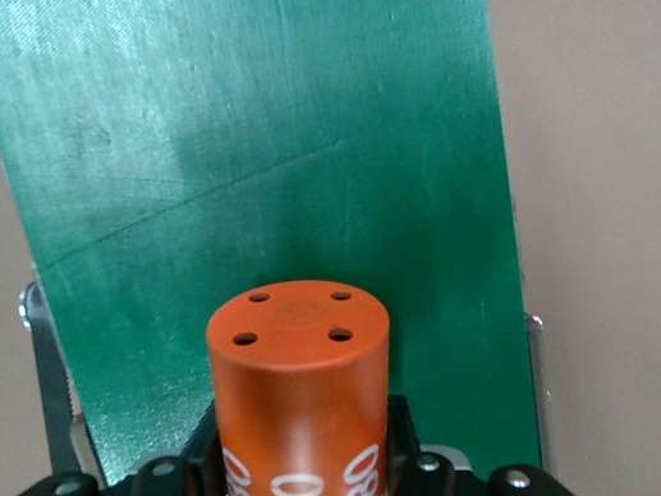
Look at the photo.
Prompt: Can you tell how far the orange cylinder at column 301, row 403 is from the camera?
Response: 112mm

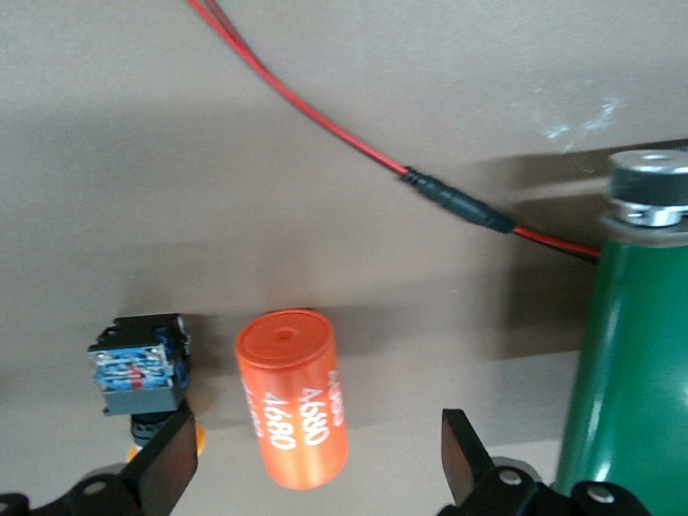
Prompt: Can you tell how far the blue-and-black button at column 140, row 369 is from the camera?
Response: 191mm

